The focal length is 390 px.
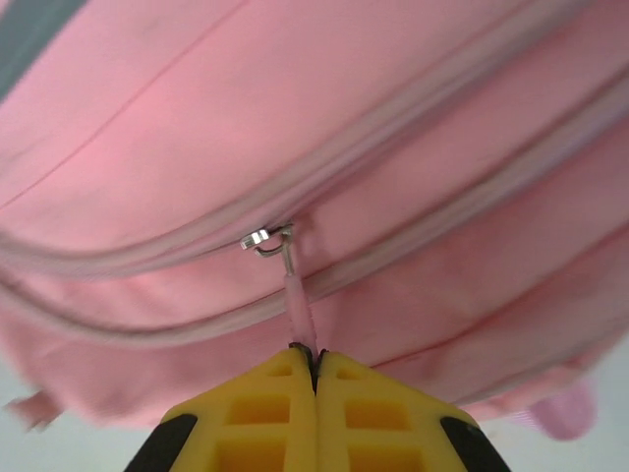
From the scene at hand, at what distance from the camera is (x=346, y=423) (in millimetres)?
63

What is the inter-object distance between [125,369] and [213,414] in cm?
9.0

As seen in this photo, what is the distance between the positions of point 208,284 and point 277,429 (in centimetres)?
6.9

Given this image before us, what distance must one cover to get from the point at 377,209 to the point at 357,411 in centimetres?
5.8

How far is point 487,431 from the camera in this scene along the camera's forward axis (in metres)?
0.18

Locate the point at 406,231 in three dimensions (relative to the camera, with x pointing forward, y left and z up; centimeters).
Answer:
(11.3, -2.7, 0.1)

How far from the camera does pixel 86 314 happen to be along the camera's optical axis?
13.2cm

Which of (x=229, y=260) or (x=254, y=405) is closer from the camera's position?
(x=254, y=405)

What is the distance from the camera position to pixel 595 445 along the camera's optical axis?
180mm

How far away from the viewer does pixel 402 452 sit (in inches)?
2.31

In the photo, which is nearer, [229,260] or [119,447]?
[229,260]

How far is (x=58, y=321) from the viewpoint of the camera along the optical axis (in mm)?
132

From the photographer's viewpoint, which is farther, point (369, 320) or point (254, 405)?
point (369, 320)

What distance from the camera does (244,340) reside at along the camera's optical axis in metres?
0.13

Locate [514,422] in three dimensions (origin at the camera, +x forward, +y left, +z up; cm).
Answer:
(18.3, -9.7, -8.9)

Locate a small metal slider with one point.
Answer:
(263,238)

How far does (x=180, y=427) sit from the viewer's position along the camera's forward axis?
6.0 centimetres

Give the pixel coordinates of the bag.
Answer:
(413, 59)

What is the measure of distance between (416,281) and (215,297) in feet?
0.21
